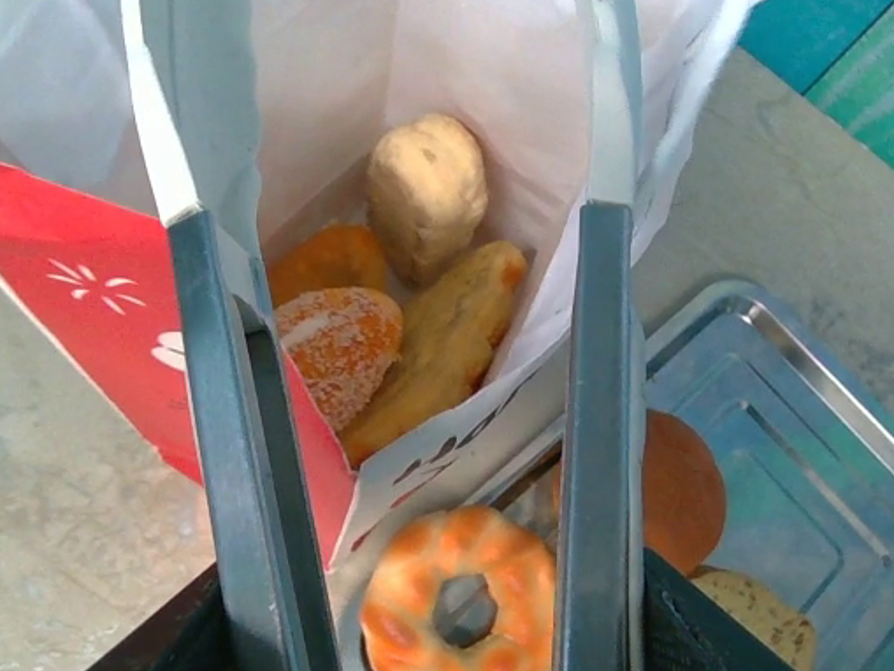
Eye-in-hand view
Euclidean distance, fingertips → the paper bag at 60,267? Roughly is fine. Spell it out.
Eleven centimetres
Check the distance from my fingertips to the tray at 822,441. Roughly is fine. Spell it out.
Forty-one centimetres
